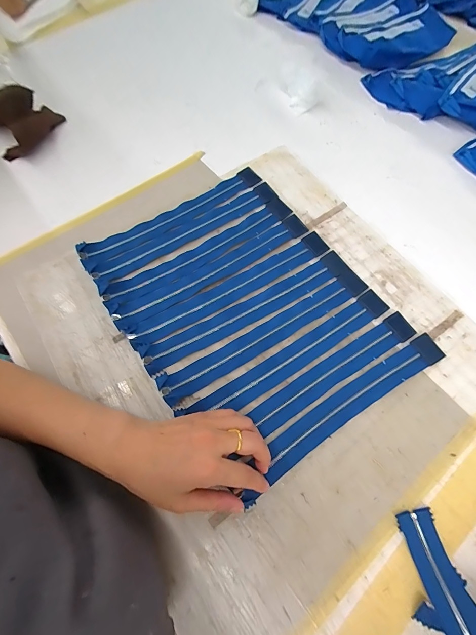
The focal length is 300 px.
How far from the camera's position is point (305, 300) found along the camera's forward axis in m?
0.40

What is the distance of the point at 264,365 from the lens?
0.36 m

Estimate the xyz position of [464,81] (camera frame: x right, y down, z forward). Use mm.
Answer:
(392, -409, 522)

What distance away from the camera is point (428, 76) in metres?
0.55

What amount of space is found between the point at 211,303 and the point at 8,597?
30.0 centimetres

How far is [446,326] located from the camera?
38.3 centimetres

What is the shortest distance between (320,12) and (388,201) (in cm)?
49.2

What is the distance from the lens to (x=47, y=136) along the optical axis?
0.52 metres

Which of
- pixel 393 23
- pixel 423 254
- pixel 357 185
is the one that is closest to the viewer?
pixel 423 254

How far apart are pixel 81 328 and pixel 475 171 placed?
0.64m

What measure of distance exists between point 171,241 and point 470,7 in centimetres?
81.7

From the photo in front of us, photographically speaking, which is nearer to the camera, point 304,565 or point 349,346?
point 304,565

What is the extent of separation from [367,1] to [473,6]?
0.22 metres

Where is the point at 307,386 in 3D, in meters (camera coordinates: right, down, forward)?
(0.080, 0.080, 0.350)

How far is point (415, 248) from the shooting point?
0.43 meters

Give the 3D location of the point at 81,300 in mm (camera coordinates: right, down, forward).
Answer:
(-203, -22, 391)

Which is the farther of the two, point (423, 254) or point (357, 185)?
point (357, 185)

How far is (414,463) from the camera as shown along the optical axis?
1.049 feet

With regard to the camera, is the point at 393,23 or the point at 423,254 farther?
the point at 393,23

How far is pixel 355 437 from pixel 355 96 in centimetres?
58.8

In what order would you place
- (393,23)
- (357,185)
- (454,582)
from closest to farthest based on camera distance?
(454,582)
(357,185)
(393,23)

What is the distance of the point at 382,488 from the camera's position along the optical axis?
1.017 ft

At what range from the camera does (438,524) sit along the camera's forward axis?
0.973 ft
